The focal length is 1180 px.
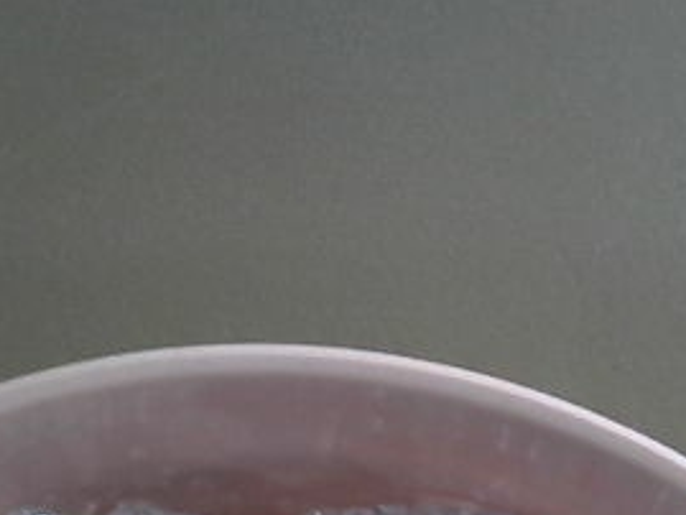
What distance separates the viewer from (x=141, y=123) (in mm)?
247

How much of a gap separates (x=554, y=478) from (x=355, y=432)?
0.028m

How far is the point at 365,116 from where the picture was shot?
24.7cm

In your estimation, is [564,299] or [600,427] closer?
[600,427]

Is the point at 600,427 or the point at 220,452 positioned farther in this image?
the point at 220,452

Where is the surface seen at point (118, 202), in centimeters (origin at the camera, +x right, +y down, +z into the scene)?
(-4.6, -1.1, 24.5)

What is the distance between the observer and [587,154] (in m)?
0.246

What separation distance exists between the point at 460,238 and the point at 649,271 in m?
0.039

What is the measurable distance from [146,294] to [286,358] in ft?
0.358

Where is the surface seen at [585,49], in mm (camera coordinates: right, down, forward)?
(50, -42, 250)

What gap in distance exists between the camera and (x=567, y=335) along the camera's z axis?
0.240 meters

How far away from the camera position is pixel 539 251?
0.796 feet

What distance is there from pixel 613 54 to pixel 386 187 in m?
0.054

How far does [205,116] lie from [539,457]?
12.1cm

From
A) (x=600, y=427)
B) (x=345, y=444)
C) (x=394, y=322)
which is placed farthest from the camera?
(x=394, y=322)

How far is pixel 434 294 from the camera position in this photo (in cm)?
24.1

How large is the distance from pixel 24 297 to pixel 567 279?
0.111 m

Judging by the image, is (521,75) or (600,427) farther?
(521,75)

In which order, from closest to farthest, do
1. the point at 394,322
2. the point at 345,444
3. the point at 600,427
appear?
the point at 600,427 < the point at 345,444 < the point at 394,322

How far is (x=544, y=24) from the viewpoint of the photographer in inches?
9.86

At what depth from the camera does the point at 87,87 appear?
249 mm

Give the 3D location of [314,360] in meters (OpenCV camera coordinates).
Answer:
(-0.003, 0.012, 0.138)

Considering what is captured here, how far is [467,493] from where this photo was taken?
0.592 ft
